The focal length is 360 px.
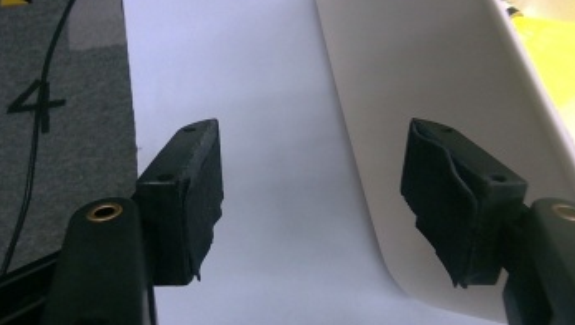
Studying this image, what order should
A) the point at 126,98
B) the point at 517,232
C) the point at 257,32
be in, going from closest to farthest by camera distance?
the point at 517,232 < the point at 257,32 < the point at 126,98

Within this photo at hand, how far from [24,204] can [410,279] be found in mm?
923

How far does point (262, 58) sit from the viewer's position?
24.6cm

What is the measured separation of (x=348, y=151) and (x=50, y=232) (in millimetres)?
828

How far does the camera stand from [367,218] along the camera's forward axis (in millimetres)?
217

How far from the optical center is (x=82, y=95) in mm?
919

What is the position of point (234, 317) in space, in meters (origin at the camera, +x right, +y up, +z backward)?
(-0.028, -0.083, -0.192)

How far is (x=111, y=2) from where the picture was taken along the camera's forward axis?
102.1cm

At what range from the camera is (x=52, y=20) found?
0.985 metres

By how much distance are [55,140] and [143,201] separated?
0.964m

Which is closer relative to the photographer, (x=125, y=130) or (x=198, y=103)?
(x=198, y=103)

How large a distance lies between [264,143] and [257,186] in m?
0.028

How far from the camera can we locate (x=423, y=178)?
9.6 cm

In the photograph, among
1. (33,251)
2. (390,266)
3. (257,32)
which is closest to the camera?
(390,266)

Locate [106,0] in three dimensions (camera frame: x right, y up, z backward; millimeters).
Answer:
(-517, 463, -1022)

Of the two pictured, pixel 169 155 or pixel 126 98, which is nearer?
pixel 169 155

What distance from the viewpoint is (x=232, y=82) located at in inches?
9.38

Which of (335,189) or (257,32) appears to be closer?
(335,189)

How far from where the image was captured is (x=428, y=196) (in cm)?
9.4

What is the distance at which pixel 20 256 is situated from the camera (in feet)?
2.574

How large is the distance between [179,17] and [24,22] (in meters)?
1.011

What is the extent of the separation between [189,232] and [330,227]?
0.471 feet

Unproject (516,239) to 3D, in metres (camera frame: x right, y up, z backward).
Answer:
(0.047, -0.016, -0.074)
